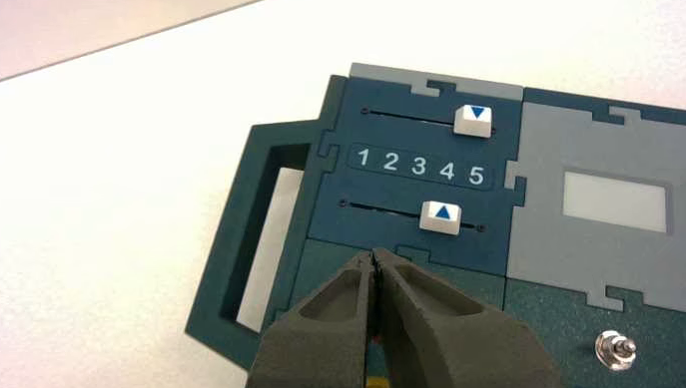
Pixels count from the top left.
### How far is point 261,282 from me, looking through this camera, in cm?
Its depth is about 29.3 cm.

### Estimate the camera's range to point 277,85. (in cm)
That's 36.0 cm.

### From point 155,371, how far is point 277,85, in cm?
Just about 23.3 cm.

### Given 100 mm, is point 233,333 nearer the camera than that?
No

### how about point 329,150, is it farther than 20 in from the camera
No

